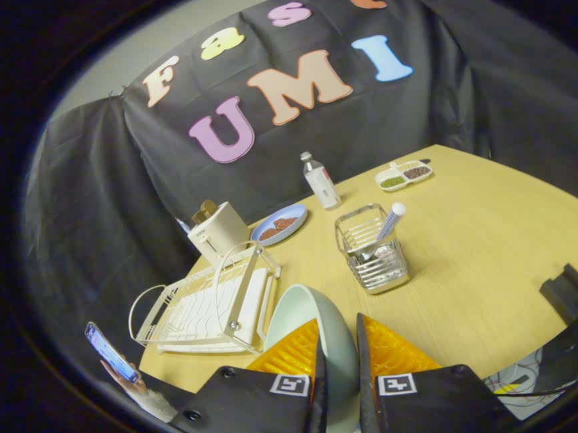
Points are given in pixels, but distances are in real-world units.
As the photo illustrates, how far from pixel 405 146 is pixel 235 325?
87.4 centimetres

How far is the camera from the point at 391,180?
0.56m

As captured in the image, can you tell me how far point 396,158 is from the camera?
78.4cm

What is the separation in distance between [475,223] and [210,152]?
1046mm

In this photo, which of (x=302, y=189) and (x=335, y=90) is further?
(x=302, y=189)

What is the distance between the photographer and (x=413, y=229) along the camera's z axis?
0.35 m

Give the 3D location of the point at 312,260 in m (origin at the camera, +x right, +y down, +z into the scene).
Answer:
(0.047, 0.103, 0.441)

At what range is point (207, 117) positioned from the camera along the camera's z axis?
2.895ft

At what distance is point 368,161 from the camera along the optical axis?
0.83 metres

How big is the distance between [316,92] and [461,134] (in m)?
0.62

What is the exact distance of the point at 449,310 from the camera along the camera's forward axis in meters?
0.18

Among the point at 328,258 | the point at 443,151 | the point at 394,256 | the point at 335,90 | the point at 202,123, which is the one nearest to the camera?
the point at 394,256

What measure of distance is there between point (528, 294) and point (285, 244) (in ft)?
1.74

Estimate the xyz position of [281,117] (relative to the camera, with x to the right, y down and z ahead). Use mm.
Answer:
(-55, -470, 830)

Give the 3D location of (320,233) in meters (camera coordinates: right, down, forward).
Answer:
(0.076, 0.047, 0.524)

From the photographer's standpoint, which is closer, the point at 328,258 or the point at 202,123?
the point at 328,258

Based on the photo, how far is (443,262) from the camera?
252 mm

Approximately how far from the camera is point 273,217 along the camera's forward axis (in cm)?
77.6

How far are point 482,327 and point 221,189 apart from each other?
1098 mm

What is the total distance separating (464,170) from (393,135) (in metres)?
0.38

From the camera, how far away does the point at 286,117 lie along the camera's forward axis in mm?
827

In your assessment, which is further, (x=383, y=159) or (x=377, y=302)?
(x=383, y=159)

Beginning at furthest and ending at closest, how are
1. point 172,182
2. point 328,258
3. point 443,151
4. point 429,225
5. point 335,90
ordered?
point 172,182 > point 335,90 > point 443,151 > point 328,258 > point 429,225
